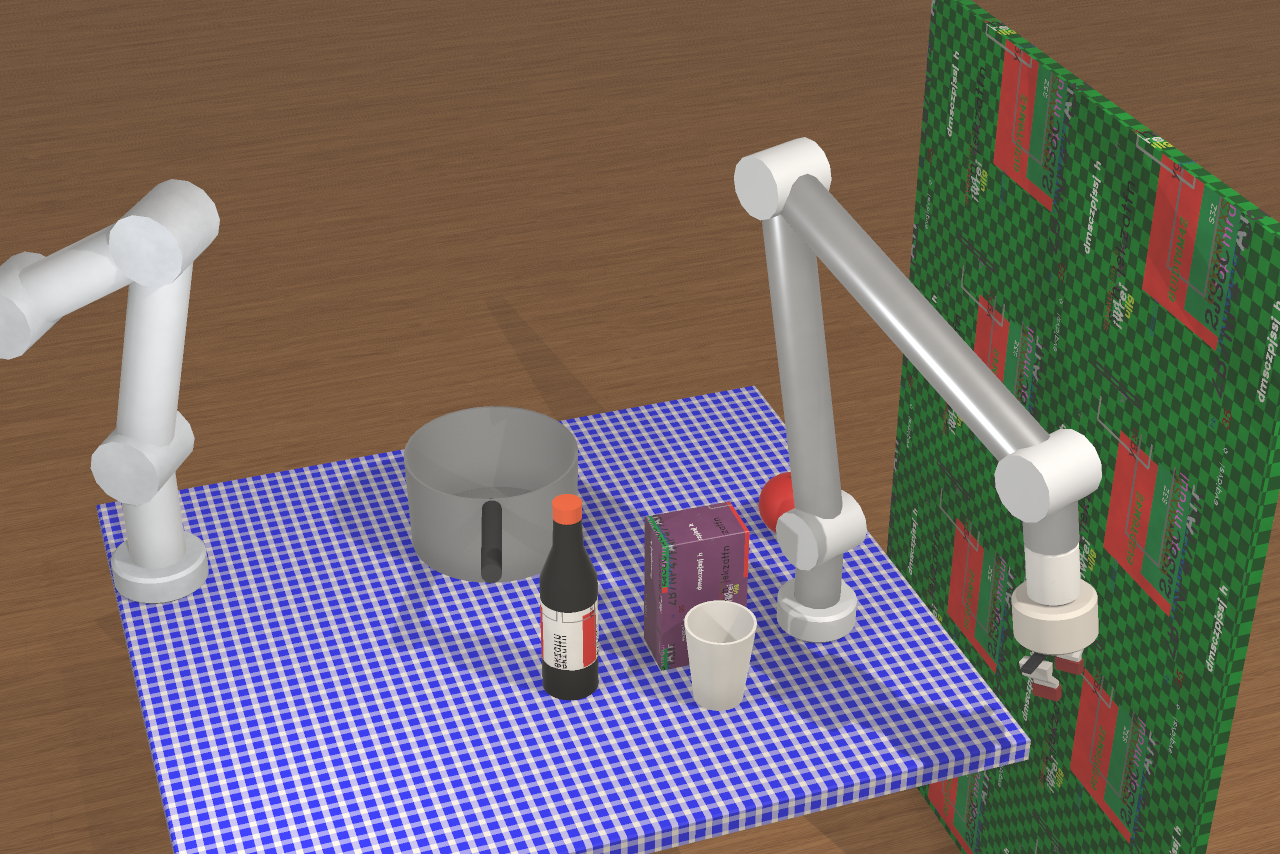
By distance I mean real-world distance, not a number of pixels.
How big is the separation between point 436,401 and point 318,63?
5.775ft

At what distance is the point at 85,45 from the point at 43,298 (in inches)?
141.48

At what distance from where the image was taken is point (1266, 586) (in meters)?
3.409

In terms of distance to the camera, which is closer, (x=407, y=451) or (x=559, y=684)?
(x=559, y=684)

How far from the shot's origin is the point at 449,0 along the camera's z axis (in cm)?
574.6

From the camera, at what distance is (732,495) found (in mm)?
2473

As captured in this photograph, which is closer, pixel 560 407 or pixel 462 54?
pixel 560 407

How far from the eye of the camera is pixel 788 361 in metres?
2.103

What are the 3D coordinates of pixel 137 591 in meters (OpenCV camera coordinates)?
(-0.560, 0.183, 2.274)

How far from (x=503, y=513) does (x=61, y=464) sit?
170.4 cm

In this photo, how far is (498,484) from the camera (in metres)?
2.478

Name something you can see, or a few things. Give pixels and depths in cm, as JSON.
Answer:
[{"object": "bottle", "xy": [569, 608], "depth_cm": 208.1}, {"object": "pot", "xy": [487, 470], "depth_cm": 246.7}]

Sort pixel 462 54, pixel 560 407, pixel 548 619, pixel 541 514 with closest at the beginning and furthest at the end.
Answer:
pixel 548 619
pixel 541 514
pixel 560 407
pixel 462 54

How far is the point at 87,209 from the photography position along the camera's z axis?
460.8 cm

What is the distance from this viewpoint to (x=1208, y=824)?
225.1cm

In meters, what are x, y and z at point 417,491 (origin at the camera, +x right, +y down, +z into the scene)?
(-0.251, 0.073, 2.300)

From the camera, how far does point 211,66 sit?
5.328m

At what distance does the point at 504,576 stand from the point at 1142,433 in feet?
2.376
